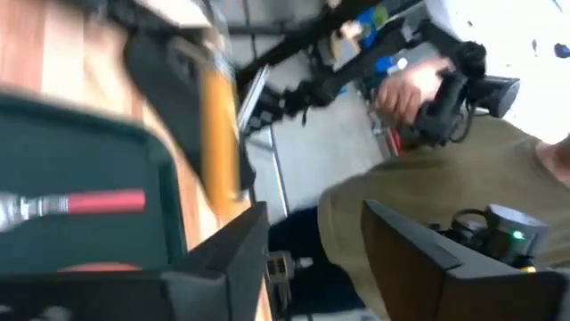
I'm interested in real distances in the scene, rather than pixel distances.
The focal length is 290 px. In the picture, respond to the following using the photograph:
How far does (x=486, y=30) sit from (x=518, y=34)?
327 mm

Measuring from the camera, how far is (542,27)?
3164 mm

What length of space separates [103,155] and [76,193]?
6.6 cm

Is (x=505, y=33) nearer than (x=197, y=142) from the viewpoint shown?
No

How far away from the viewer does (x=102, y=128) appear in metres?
0.398

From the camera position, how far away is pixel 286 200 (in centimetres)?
259.1

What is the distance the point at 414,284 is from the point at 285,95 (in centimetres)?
89.7

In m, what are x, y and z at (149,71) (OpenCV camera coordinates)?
(-0.238, -0.158, 0.492)

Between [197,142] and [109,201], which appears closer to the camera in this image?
[109,201]

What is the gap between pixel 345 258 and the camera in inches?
31.04

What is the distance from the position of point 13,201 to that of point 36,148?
0.067 m

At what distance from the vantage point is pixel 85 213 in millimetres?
344

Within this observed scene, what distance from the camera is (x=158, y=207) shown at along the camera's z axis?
42.8 centimetres

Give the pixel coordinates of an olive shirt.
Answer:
(427, 196)

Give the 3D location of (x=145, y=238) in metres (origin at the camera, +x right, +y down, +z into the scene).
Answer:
(-0.195, 0.102, 0.394)

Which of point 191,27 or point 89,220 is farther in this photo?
point 191,27

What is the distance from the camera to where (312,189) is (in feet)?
9.886

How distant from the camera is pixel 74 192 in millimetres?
342
